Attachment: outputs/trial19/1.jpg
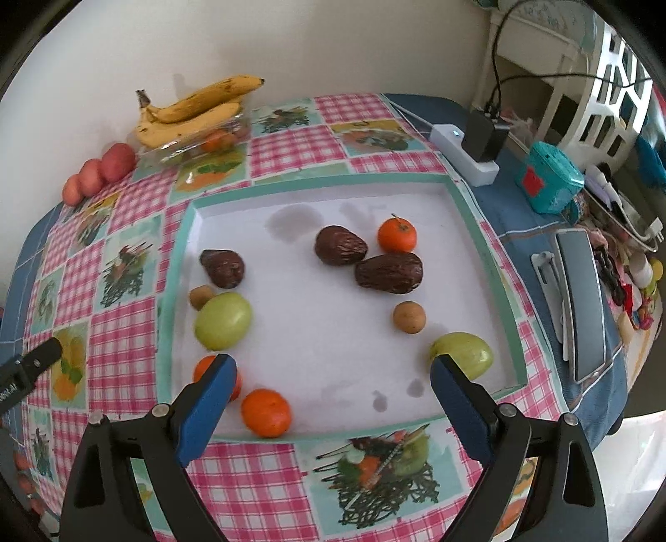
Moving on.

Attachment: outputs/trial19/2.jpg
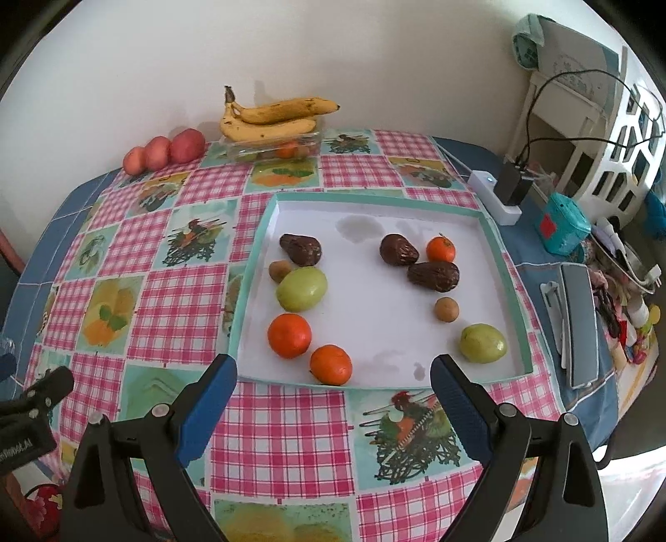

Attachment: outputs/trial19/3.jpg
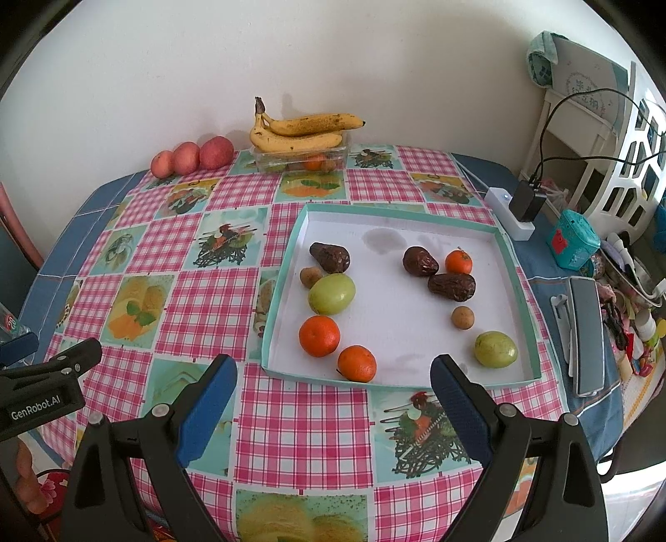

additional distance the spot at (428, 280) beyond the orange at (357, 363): 7.0 cm
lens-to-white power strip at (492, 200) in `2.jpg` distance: 34.0 cm
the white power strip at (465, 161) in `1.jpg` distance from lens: 27.7 cm
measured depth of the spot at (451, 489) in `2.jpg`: 15.1 cm
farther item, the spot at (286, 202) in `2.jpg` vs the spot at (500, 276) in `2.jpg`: the spot at (286, 202) in `2.jpg`
